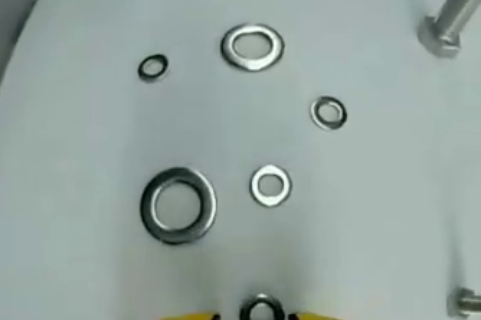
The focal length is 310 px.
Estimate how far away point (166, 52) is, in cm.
16.0
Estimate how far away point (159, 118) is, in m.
0.147
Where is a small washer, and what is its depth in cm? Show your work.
Location: (268, 201)
Endpoints: (270, 165), (270, 206)
Apparent size = 206 - 165 = 41 px
Real size: about 1.9 cm
Depth = focal length * real size / apparent size = 310 * 1.9 / 41 = 14.4 cm
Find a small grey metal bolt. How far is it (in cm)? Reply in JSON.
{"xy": [438, 32], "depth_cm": 14.8}
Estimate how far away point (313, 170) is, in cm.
13.8
